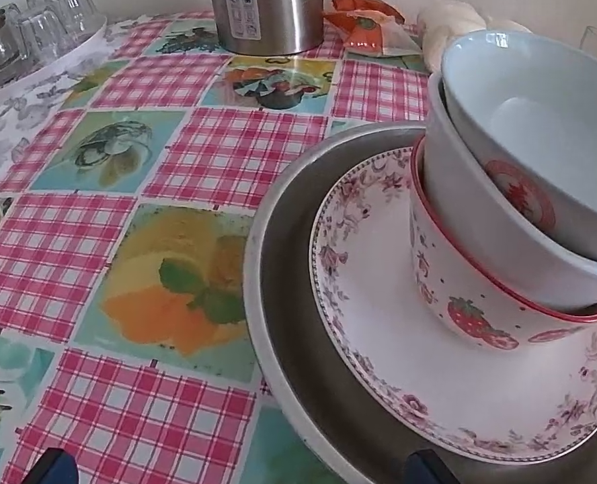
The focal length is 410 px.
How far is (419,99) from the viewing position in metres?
0.380

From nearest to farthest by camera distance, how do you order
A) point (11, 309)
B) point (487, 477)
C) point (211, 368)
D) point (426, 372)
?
point (487, 477)
point (426, 372)
point (211, 368)
point (11, 309)

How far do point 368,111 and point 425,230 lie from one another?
23.6 cm

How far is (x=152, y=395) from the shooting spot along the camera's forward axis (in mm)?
198

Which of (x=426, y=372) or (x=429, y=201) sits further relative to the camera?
(x=426, y=372)

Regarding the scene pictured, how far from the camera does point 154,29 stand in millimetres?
513

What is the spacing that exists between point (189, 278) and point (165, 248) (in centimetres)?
3.1

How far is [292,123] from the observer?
34.8 cm

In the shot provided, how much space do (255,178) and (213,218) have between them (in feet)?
0.158

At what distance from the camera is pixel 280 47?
43.5 cm

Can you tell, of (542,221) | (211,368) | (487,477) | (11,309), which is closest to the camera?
(542,221)

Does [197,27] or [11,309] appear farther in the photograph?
[197,27]

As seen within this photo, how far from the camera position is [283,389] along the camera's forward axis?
14.5cm

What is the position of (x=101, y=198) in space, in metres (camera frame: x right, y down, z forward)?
(-0.149, -0.039, 0.293)

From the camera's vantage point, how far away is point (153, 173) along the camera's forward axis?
310mm

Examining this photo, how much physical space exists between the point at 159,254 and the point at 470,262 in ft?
0.638

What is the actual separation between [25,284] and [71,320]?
0.058 metres

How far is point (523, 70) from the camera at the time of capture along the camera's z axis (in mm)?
153

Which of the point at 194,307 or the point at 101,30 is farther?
the point at 101,30

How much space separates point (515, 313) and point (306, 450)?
0.118 meters

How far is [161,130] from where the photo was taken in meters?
0.348

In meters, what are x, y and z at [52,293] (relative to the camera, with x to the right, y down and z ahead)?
(-0.164, 0.028, 0.240)

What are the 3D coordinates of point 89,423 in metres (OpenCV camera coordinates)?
(-0.112, 0.095, 0.185)
